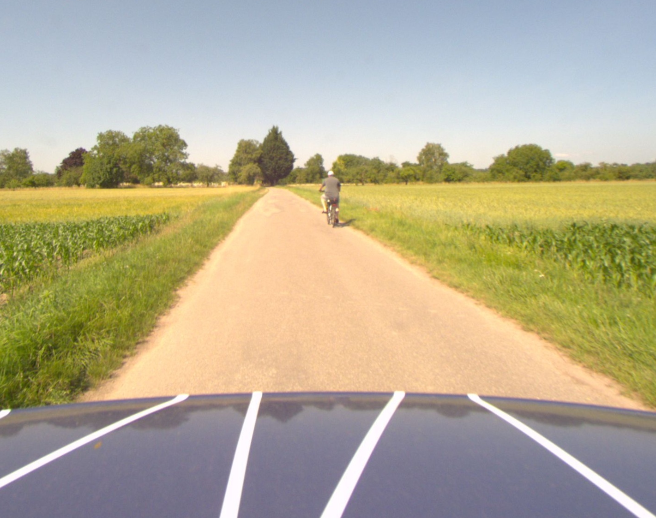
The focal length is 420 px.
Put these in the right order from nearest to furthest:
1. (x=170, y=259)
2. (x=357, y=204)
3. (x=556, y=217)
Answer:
(x=170, y=259)
(x=556, y=217)
(x=357, y=204)

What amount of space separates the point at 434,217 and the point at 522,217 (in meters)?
3.06

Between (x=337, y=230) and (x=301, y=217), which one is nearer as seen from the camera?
(x=337, y=230)

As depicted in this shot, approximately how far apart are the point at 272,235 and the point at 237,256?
3062mm

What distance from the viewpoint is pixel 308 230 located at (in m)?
13.1

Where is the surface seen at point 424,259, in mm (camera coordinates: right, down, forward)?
(1690, -25, 8303)

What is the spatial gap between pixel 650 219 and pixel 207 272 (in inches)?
641

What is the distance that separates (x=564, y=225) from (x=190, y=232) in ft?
41.6

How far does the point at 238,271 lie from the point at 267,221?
8.46 metres

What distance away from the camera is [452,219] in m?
16.9

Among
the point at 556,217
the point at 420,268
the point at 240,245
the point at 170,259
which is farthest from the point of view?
the point at 556,217

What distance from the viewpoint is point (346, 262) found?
27.9 ft

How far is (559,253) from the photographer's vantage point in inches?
422

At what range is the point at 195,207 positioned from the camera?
21.1 metres

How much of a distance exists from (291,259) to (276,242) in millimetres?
2266

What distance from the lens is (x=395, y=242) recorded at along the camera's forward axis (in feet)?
32.9

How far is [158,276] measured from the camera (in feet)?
20.6

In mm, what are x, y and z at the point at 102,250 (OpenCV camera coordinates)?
(-5367, -134, 9370)

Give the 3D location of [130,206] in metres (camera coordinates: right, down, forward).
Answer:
(-11.56, -2.87, 22.88)

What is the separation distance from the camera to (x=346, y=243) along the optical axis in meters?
11.0

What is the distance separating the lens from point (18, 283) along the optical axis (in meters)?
6.02

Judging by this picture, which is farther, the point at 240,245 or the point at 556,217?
the point at 556,217

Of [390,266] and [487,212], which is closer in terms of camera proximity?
[390,266]
